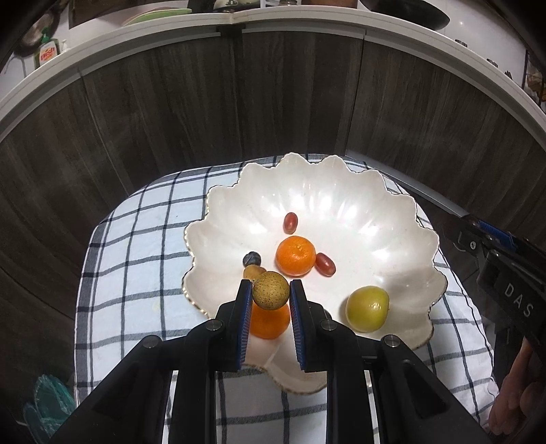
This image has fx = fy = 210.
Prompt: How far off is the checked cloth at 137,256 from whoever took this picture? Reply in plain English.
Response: Along the camera's viewing axis, the checked cloth at 137,256 is 25.7 centimetres out.

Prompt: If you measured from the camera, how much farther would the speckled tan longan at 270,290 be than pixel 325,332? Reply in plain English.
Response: The speckled tan longan at 270,290 is more remote from the camera than pixel 325,332 by 4.0 centimetres.

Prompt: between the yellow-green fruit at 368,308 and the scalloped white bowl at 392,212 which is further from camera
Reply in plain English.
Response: Of the yellow-green fruit at 368,308 and the scalloped white bowl at 392,212, the more distant from the viewpoint is the scalloped white bowl.

